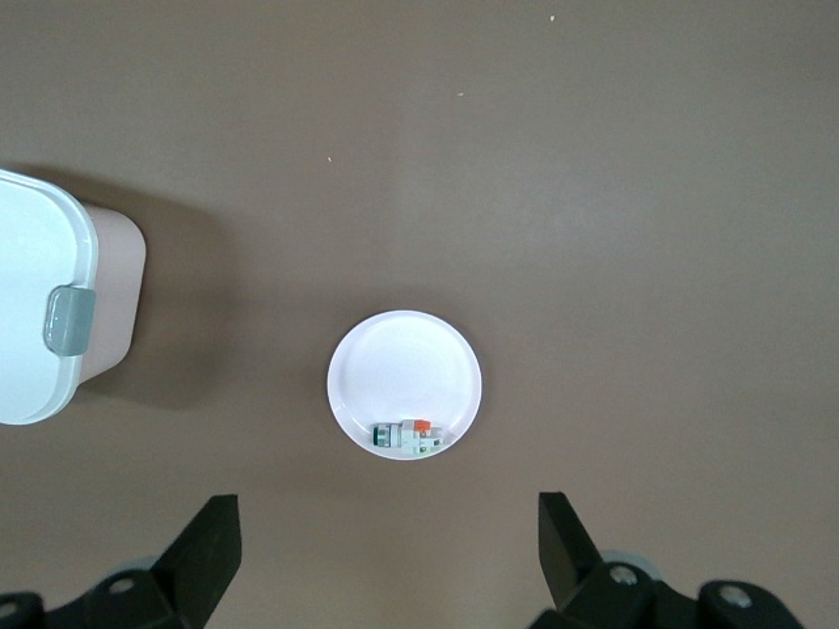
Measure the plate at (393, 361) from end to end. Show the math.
True span ≈ 18.6 cm
Edge pixels: (327, 385), (481, 385)
Span in the image = 481 - 327 = 154 px
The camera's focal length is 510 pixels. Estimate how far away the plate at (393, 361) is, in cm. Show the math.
Depth = focal length * true span / span in the image = 510 * 18.6 / 154 = 61.6 cm
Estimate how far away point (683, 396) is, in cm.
61.6
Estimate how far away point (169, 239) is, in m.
0.613
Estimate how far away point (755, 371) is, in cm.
60.9
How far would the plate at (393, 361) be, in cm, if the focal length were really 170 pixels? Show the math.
Depth = focal length * true span / span in the image = 170 * 18.6 / 154 = 20.5 cm
